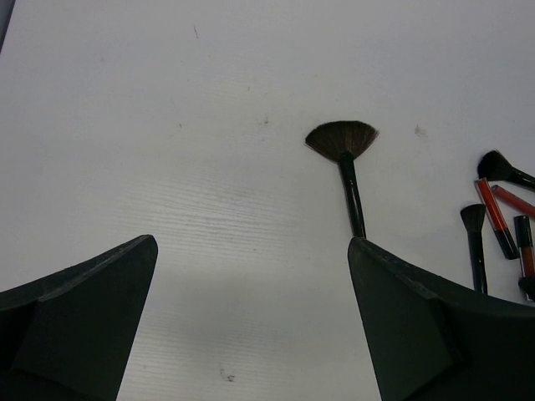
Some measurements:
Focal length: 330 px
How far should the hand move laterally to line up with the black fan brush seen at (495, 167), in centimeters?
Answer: 28.6 cm to the right, more or less.
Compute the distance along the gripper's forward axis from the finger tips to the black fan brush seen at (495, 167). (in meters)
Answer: Looks like 0.206 m.
